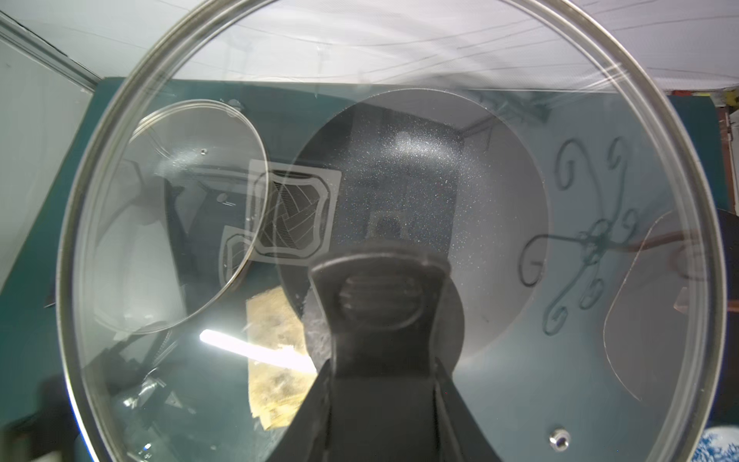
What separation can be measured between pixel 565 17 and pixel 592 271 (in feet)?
0.985

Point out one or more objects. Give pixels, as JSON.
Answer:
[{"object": "glass pot lid", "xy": [580, 340]}]

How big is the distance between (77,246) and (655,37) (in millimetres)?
545

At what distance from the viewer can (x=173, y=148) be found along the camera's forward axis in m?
0.422

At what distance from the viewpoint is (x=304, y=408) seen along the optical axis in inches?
2.79

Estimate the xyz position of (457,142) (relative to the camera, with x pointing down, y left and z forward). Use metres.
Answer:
(-0.099, -0.104, 0.326)

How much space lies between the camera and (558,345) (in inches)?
11.89

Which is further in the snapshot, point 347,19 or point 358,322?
point 347,19

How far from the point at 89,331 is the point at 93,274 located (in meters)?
0.025

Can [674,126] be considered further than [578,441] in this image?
No

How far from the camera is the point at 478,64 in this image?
1.275 ft

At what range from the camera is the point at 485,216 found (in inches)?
12.12

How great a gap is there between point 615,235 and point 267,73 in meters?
0.600

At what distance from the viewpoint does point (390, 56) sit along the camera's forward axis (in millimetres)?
410

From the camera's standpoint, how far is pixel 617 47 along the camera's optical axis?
0.381 feet

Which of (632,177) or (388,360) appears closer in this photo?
(388,360)

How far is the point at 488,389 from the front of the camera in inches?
12.01

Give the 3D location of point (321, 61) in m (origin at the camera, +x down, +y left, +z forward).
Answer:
(-0.265, 0.091, 0.446)
